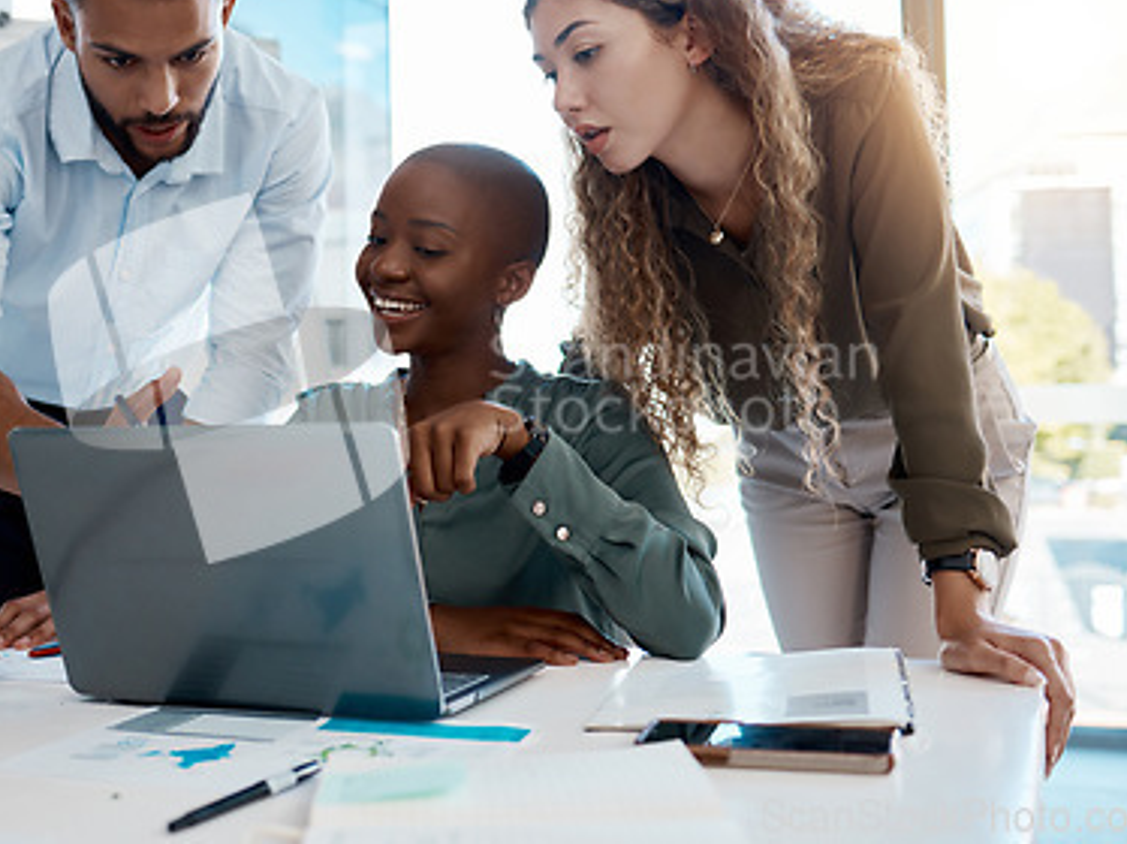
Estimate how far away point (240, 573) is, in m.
0.90
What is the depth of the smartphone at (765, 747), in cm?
76.2
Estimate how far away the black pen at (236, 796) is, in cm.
71.5
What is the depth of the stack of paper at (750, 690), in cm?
91.8
